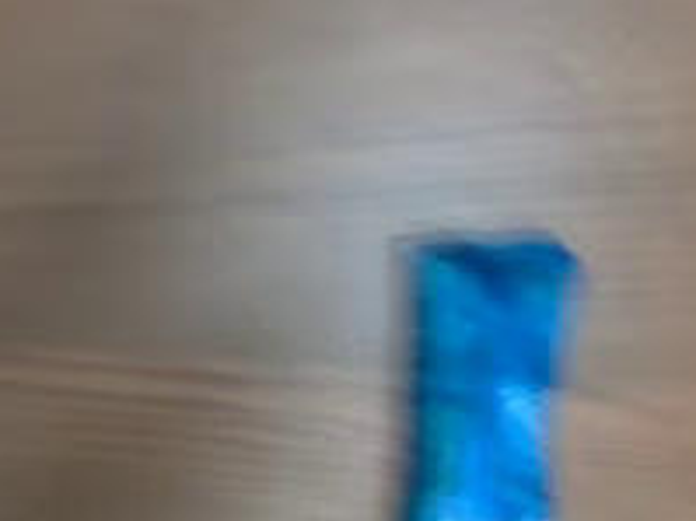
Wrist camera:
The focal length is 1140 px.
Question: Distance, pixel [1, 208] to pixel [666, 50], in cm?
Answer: 24.2 centimeters

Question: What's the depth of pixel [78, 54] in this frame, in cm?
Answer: 39.4 centimeters

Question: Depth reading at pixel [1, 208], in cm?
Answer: 39.2 centimeters

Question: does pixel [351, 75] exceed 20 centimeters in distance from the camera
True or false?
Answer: true

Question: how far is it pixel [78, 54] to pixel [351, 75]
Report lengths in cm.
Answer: 9.3 centimeters

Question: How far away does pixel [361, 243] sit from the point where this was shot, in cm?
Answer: 40.5 centimeters

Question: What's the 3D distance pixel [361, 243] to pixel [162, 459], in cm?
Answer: 10.2 centimeters

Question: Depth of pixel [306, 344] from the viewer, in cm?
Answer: 40.3 centimeters

